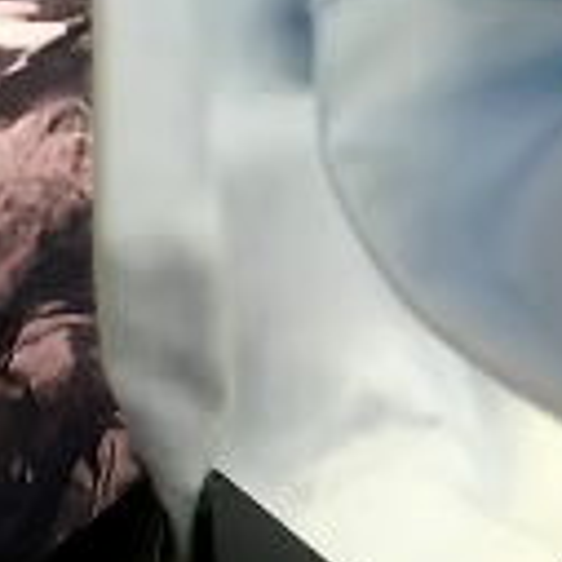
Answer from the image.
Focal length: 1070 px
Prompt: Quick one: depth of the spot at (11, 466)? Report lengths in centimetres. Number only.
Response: 19.3

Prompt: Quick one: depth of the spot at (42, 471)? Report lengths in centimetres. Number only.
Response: 19.8

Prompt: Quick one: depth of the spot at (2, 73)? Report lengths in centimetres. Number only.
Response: 15.7

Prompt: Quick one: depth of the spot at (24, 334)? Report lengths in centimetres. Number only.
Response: 18.1

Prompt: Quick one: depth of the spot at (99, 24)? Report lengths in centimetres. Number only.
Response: 16.4

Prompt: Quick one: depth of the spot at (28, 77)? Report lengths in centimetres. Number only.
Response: 16.1

